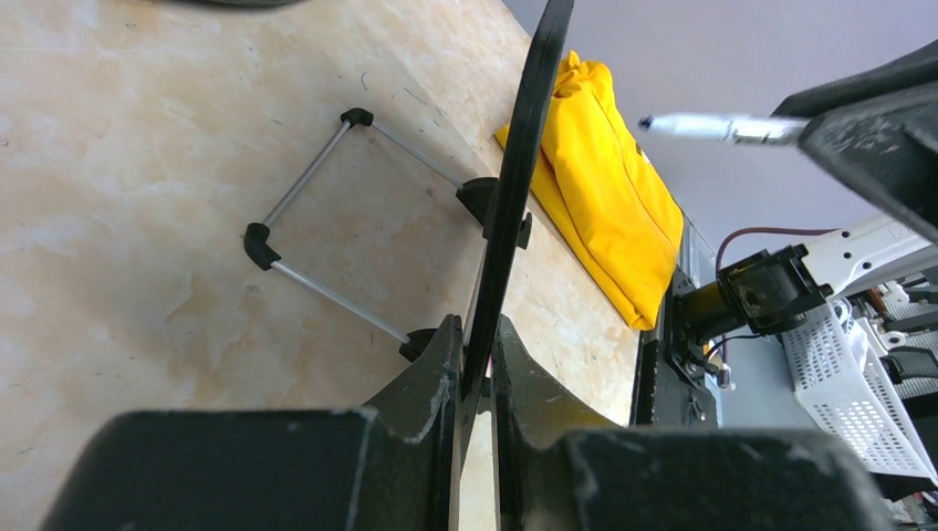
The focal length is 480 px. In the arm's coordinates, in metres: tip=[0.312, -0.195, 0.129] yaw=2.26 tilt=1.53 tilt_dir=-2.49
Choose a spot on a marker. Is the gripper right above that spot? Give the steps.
Marker: pixel (721, 127)
Where the gripper would land: (314, 427)
Error right in the picture ~ 0.047 m
Error up in the picture ~ 0.061 m
Picture right, in the arm's axes = (cos(yaw), sin(yaw)) = (cos(2.26), sin(2.26)) = (-0.636, 0.772)
Picture up, in the arm's axes = (-sin(yaw), cos(yaw)) = (-0.772, -0.636)
Move = error right * picture right + error up * picture up = 0.047 * (-0.636, 0.772) + 0.061 * (-0.772, -0.636) = (-0.077, -0.003) m
New position = tip + move = (0.312, -0.195) + (-0.077, -0.003) = (0.235, -0.198) m
Length of the move = sqrt((-0.077)**2 + (-0.003)**2) = 0.077 m
Lined up (within 0.02 m)? 0.077 >= 0.02, so no
